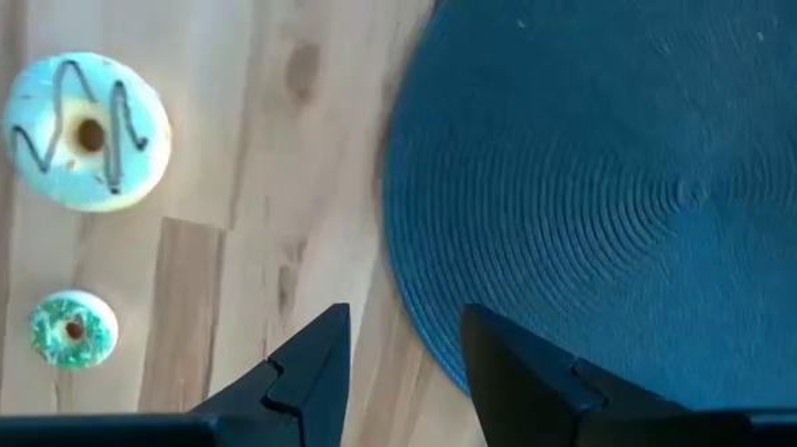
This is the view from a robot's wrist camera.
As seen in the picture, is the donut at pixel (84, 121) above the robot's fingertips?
Yes.
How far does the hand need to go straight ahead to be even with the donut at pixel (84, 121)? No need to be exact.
Approximately 6 in.
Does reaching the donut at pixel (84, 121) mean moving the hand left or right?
Left, judging by the image.
